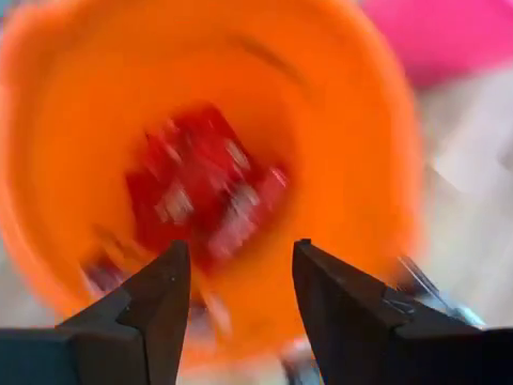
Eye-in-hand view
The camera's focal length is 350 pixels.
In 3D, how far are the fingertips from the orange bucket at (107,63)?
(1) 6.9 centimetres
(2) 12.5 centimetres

2

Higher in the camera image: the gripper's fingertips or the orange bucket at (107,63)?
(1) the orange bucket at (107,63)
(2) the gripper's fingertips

1

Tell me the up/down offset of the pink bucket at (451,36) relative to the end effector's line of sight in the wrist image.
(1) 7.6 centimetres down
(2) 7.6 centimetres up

2

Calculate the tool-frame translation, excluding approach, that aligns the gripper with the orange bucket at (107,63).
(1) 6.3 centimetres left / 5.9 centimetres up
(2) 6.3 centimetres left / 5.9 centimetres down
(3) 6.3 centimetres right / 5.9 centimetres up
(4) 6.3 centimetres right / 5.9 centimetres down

1

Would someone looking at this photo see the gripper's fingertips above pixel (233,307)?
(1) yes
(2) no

1

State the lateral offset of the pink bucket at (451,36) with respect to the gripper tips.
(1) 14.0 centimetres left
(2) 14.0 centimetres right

2

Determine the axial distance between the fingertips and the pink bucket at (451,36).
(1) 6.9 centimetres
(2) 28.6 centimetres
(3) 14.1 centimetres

3

